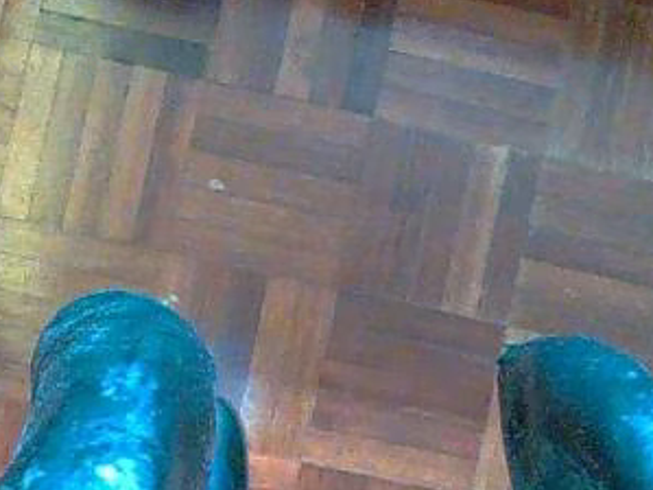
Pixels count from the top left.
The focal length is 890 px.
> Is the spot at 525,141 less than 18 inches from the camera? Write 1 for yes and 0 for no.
0
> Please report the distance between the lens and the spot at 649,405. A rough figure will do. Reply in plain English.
About 3 inches from the camera.
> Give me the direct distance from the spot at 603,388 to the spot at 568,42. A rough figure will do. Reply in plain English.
Somewhere around 26 inches.
